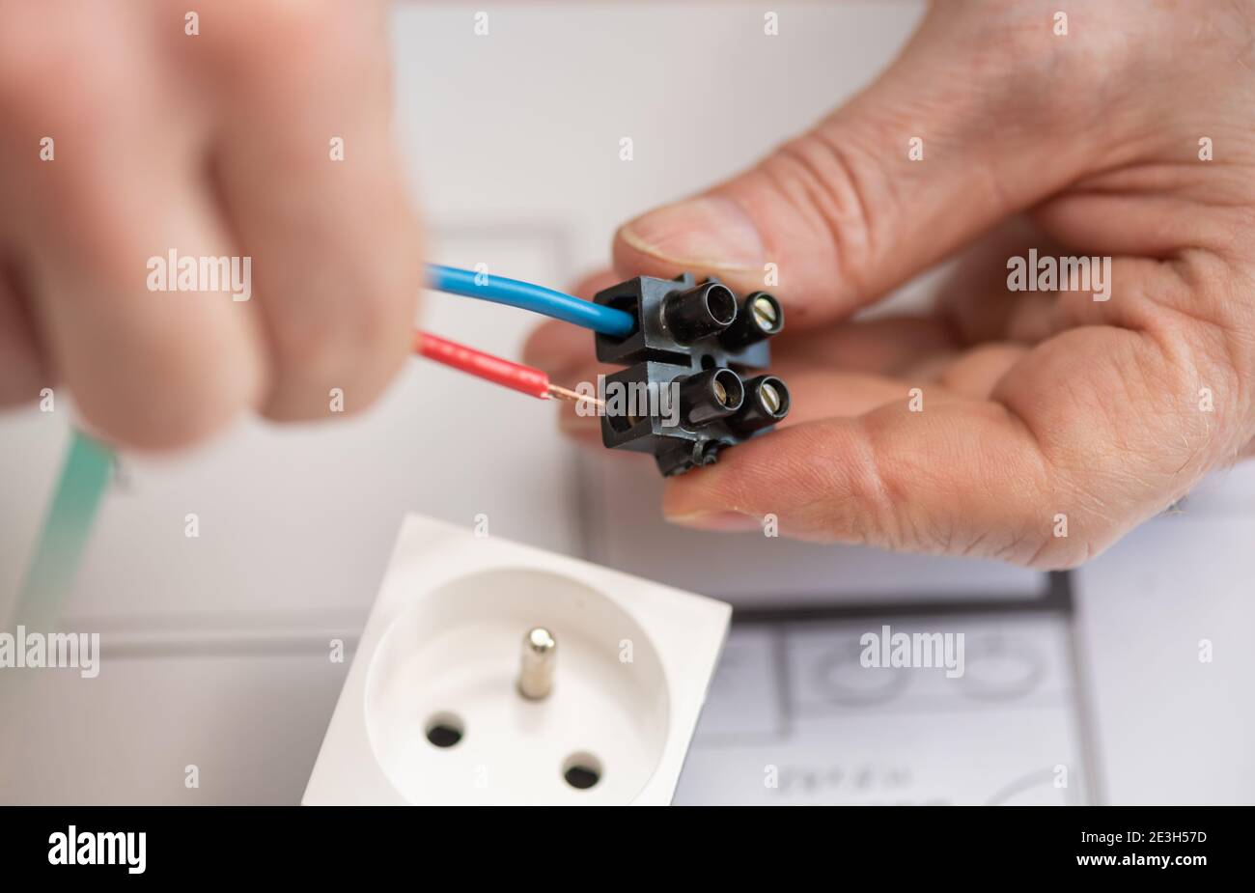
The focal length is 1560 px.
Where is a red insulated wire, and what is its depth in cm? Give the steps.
Pixel: (484, 365)
Endpoints: (414, 340), (548, 389)
Apparent span = sqrt((548 - 414)^2 + (389 - 340)^2) = 143 px
True span ≈ 1.6 cm
Depth = focal length * true span / apparent span = 1560 * 1.6 / 143 = 17.5 cm
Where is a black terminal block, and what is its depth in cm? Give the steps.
Pixel: (689, 369)
Endpoints: (659, 469), (716, 281)
Apparent span = sqrt((716 - 659)^2 + (469 - 281)^2) = 196 px
True span ≈ 2.4 cm
Depth = focal length * true span / apparent span = 1560 * 2.4 / 196 = 19.1 cm
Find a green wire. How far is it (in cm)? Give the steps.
Pixel: (66, 531)
Endpoints: (33, 626), (96, 443)
Apparent span = sqrt((96 - 33)^2 + (626 - 443)^2) = 194 px
True span ≈ 2.6 cm
Depth = focal length * true span / apparent span = 1560 * 2.6 / 194 = 20.9 cm
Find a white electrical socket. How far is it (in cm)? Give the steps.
Pixel: (476, 704)
Endpoints: (340, 696), (716, 658)
Apparent span = sqrt((716 - 340)^2 + (696 - 658)^2) = 378 px
True span ≈ 4.8 cm
Depth = focal length * true span / apparent span = 1560 * 4.8 / 378 = 19.8 cm
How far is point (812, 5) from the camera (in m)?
0.263
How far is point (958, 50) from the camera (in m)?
0.216
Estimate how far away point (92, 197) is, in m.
0.131
